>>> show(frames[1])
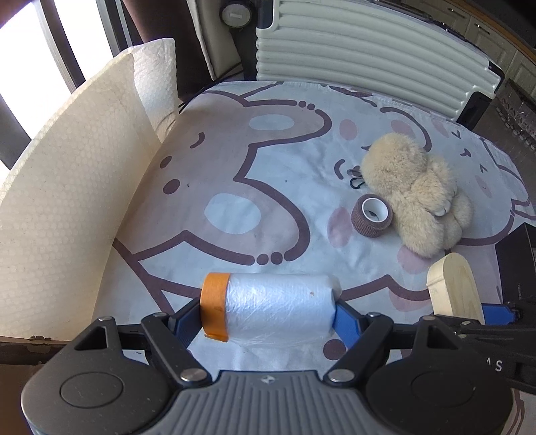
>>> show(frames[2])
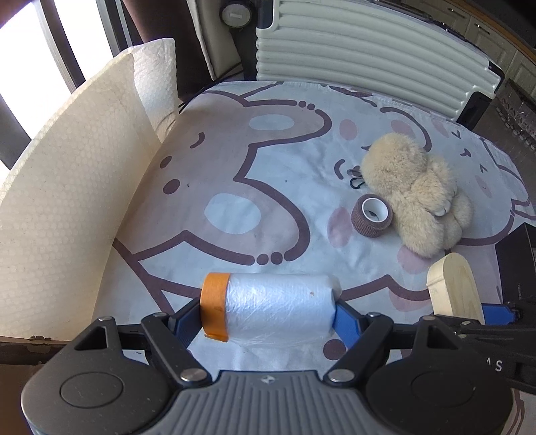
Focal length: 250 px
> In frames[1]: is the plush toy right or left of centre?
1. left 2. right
2
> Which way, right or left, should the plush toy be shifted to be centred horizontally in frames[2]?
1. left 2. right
1
